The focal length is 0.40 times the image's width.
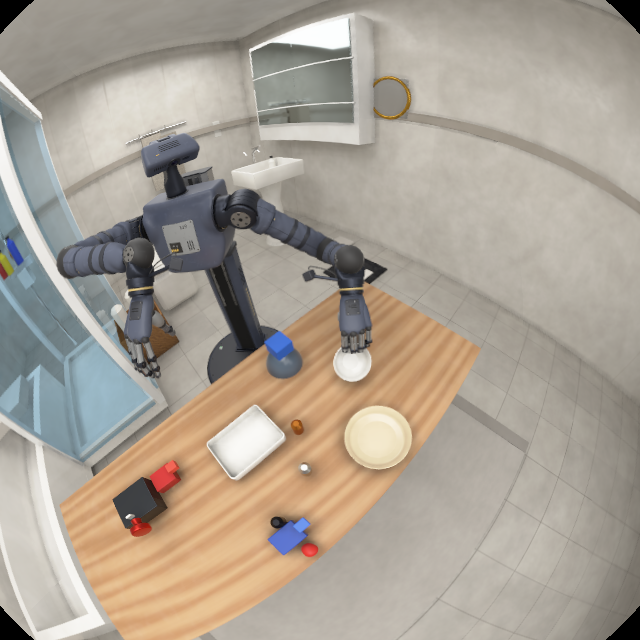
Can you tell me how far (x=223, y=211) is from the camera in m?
0.688

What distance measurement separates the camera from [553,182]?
107.2 cm

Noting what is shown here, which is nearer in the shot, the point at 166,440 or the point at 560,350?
the point at 166,440

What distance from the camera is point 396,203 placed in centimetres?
221.6

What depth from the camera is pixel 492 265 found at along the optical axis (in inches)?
72.34

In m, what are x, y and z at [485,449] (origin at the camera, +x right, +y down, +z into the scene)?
(0.954, 0.747, 1.148)

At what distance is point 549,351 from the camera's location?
1.575 m

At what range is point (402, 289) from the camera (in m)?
2.171

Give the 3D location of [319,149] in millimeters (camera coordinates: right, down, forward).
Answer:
(-5, -1875, 2420)

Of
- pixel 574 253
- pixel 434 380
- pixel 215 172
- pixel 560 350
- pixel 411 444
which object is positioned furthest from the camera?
pixel 215 172

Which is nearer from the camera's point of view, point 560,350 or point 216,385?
point 216,385

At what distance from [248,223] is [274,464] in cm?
67.0

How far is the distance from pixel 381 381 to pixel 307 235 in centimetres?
50.8

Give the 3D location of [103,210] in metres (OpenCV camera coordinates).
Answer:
(-2.569, -1.299, 2.112)

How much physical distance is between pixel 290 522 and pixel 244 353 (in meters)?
1.139

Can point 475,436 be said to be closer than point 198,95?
Yes

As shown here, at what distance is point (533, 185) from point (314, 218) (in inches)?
100.73

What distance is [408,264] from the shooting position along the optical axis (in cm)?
242.5

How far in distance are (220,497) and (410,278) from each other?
7.342 ft

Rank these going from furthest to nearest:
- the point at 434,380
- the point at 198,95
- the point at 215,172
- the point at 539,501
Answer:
the point at 215,172 → the point at 198,95 → the point at 539,501 → the point at 434,380

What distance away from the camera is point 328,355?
752mm

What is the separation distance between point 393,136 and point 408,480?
8.256 feet

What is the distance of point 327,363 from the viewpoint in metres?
0.733
